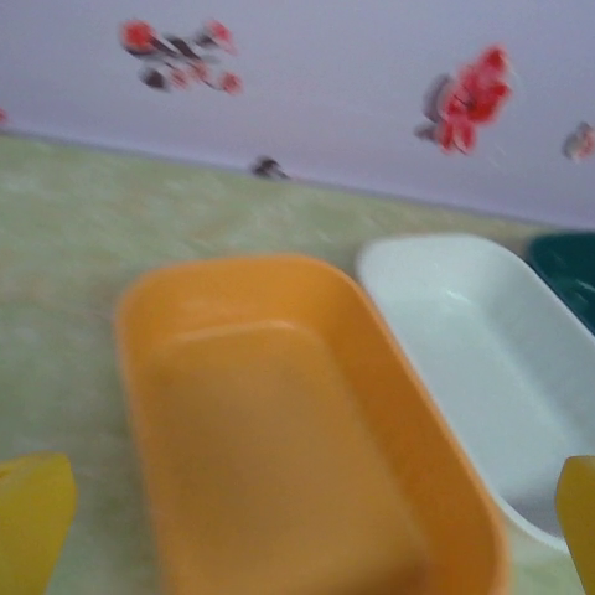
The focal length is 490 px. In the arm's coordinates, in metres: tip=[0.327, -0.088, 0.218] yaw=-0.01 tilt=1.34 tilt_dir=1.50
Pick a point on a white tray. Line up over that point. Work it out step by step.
White tray: at (529, 393)
Where the gripper would land: below the picture
Offset right in the picture ≈ 0.228 m
Offset up in the picture ≈ 0.190 m
Picture right, in the arm's axes = (cos(yaw), sin(yaw)) = (cos(-0.01), sin(-0.01)) = (1.000, -0.010)
Picture up, in the arm's axes = (-sin(yaw), cos(yaw)) = (0.010, 1.000)
Move = offset right × picture right + offset up × picture up = 0.228 × (1.000, -0.010) + 0.190 × (0.010, 1.000) = (0.230, 0.188) m
Target = tip + move = (0.327, -0.088) + (0.230, 0.188) = (0.557, 0.100) m
Length of the move = √(0.230² + 0.188²) = 0.297 m
Lined up already (within 0.02 m)? 0.297 ≥ 0.02, so no
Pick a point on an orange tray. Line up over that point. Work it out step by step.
Orange tray: at (306, 471)
Where the gripper would land: below the picture
Offset right in the picture ≈ 0.044 m
Offset up in the picture ≈ 0.098 m
Picture right, in the arm's axes = (cos(yaw), sin(yaw)) = (cos(-0.01), sin(-0.01)) = (1.000, -0.010)
Picture up, in the arm's axes = (-sin(yaw), cos(yaw)) = (0.010, 1.000)
Move = offset right × picture right + offset up × picture up = 0.044 × (1.000, -0.010) + 0.098 × (0.010, 1.000) = (0.045, 0.098) m
Target = tip + move = (0.327, -0.088) + (0.045, 0.098) = (0.372, 0.010) m
Length of the move = √(0.045² + 0.098²) = 0.108 m
Lined up already (within 0.02 m)? 0.108 ≥ 0.02, so no
